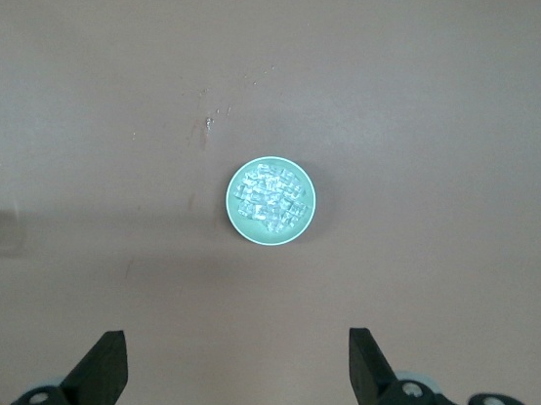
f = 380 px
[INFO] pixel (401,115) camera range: 0.60 metres
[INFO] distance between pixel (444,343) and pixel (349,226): 0.26 metres
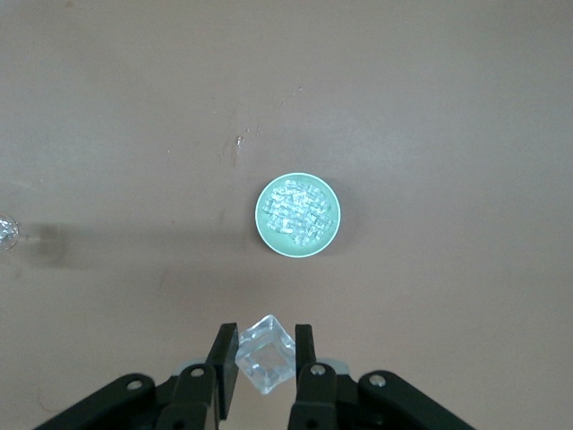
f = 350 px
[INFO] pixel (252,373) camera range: 0.17 metres
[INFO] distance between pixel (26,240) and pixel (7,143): 0.17 metres
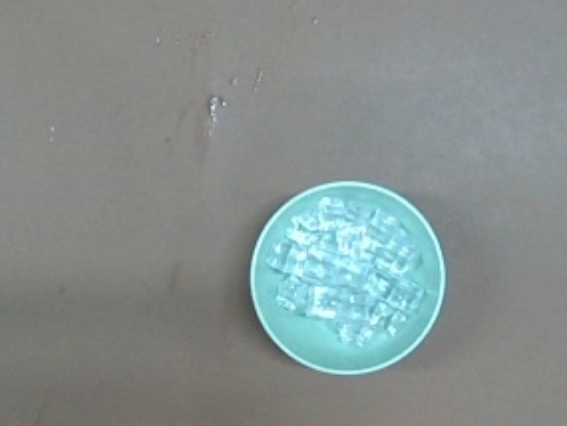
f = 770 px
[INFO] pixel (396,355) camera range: 0.53 metres
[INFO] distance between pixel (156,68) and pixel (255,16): 0.08 metres
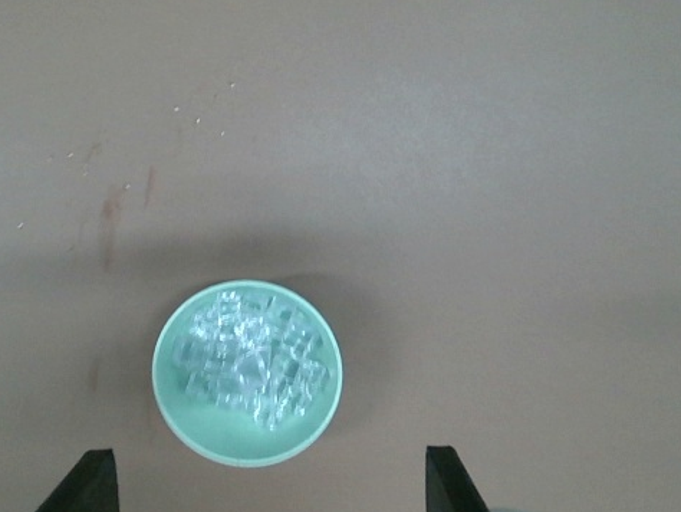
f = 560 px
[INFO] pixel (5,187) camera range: 0.42 metres
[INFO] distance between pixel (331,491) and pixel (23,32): 0.43 metres
